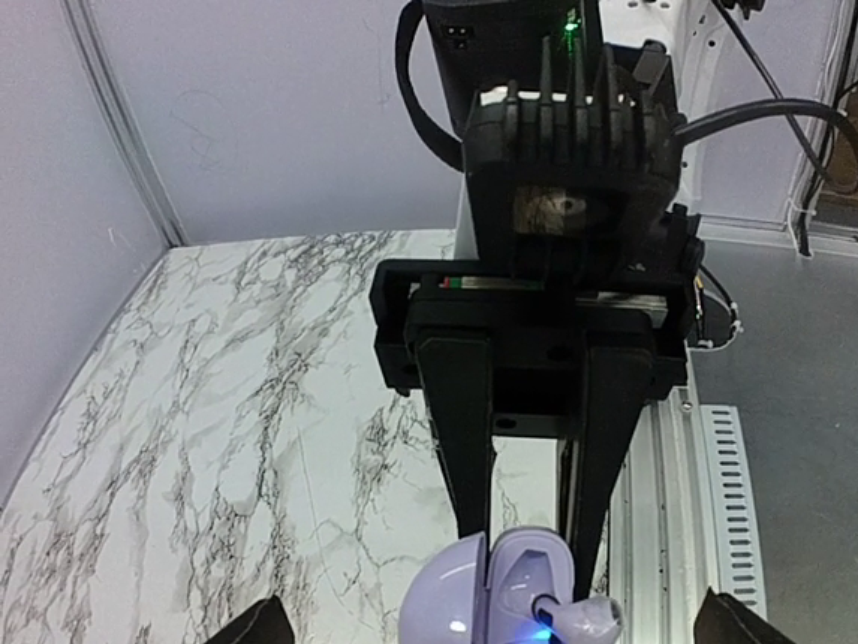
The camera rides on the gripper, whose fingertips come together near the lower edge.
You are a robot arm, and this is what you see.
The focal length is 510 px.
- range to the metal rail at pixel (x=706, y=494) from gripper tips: 35.3 centimetres.
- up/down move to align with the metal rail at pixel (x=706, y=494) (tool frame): Down: 17.2 centimetres.
